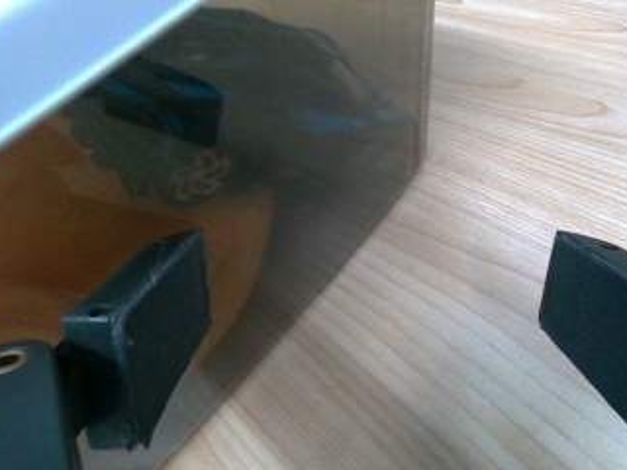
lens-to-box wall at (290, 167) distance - 13 cm
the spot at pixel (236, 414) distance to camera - 15 cm
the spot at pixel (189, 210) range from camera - 9 cm
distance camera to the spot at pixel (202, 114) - 10 cm
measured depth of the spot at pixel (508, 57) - 22 cm
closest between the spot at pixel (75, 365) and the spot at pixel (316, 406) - The spot at pixel (75, 365)
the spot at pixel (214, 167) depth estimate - 11 cm
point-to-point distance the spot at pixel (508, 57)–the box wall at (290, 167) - 16 cm
